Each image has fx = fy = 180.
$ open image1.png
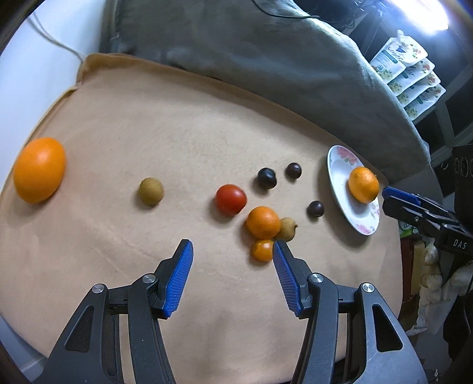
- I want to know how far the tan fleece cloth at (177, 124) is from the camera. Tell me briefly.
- 0.220 m or so.
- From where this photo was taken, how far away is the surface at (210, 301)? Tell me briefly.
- 0.155 m or so.
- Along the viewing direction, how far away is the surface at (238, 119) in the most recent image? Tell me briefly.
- Close to 0.263 m.
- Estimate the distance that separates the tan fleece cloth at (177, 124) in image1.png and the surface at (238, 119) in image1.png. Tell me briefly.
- Just about 0.095 m.
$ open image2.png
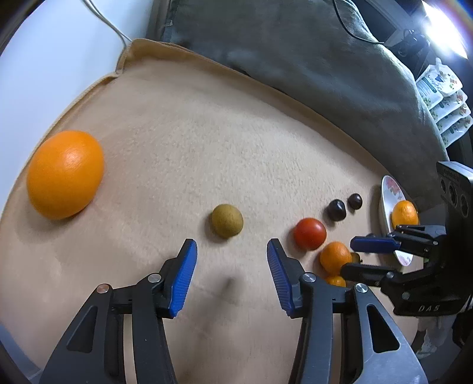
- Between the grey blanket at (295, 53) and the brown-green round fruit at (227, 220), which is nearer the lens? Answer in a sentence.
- The brown-green round fruit is closer.
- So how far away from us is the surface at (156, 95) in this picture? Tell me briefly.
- Estimated at 0.182 m.
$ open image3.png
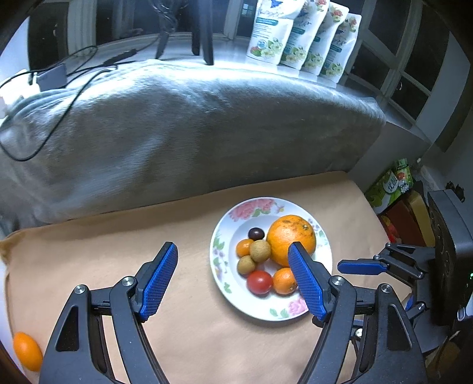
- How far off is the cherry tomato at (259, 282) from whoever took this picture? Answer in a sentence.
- It's roughly 0.202 m from the lens.
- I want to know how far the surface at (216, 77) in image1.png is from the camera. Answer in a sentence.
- The camera is 0.252 m from the surface at (216, 77) in image1.png.
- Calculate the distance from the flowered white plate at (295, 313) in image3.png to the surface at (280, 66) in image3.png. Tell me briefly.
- Somewhere around 0.435 m.
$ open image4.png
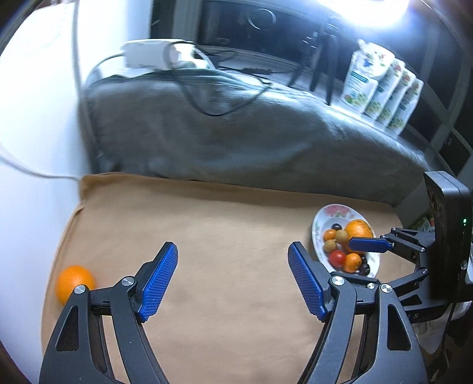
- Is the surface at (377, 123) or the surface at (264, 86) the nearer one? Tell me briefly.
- Going with the surface at (264, 86).
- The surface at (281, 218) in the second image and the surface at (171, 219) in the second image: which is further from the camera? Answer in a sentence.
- The surface at (281, 218) in the second image is the more distant one.
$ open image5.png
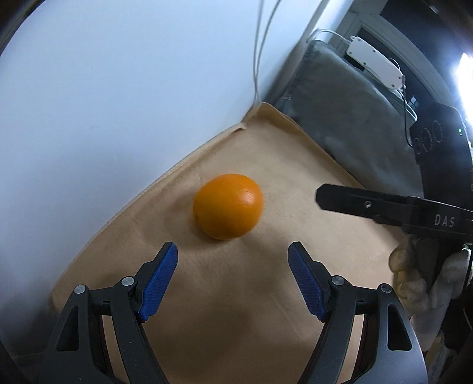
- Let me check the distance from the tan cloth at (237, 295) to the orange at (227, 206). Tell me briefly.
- About 0.091 m apart.
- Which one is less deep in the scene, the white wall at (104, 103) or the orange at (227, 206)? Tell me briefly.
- Should be the white wall.
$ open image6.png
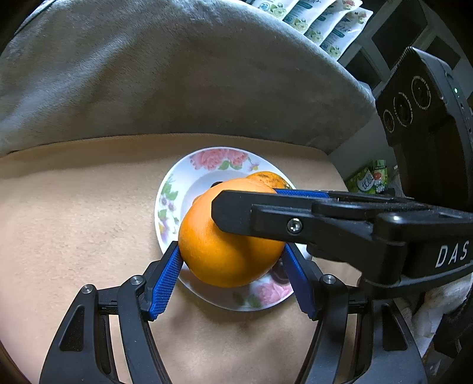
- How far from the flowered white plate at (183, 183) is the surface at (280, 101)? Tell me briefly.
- Estimated: 0.168 m.
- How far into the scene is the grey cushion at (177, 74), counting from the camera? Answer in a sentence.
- Its depth is about 0.134 m.
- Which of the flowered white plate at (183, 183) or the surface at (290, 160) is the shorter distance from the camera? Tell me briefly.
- Closer: the flowered white plate at (183, 183)
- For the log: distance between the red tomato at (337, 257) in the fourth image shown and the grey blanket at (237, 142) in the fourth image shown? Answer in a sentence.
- That's roughly 0.257 m.
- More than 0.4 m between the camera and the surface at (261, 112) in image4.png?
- Nope.
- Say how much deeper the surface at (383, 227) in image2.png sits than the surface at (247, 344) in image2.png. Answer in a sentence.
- The surface at (383, 227) in image2.png sits 0.101 m further back.
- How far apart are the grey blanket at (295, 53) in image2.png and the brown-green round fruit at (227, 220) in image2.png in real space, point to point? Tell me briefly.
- 0.228 m
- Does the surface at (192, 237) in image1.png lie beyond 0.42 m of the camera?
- Nope.
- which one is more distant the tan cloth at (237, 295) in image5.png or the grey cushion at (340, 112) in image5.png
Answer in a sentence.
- I'd go with the grey cushion.
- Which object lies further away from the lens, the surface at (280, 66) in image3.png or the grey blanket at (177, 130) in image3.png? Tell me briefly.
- the surface at (280, 66) in image3.png
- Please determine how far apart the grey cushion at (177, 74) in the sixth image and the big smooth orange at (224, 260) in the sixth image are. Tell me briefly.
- Estimated: 0.159 m.
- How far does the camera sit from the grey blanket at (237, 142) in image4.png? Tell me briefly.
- Estimated at 0.271 m.
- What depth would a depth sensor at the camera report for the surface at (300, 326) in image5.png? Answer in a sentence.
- The camera is 0.155 m from the surface at (300, 326) in image5.png.
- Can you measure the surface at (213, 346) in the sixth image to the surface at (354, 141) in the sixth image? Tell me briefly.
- Looks like 0.585 m.
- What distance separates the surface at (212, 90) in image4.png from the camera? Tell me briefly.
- About 0.216 m from the camera.
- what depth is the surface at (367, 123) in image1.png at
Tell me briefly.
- Approximately 0.275 m.
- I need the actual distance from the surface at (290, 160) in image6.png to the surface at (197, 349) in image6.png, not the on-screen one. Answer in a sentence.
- I'd say 0.295 m.
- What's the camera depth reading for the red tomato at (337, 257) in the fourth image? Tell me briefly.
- Maybe 0.261 m.
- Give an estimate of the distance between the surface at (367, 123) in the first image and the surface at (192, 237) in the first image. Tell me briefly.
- Somewhere around 0.386 m.
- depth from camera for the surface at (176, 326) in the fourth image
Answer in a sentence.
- The camera is 0.190 m from the surface at (176, 326) in the fourth image.
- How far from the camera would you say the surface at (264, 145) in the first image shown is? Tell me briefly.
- Somewhere near 0.262 m.
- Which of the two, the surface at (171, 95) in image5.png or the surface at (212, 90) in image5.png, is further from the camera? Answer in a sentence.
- It's the surface at (212, 90) in image5.png.
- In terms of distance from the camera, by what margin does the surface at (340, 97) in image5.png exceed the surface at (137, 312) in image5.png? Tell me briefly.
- Around 0.193 m deeper.
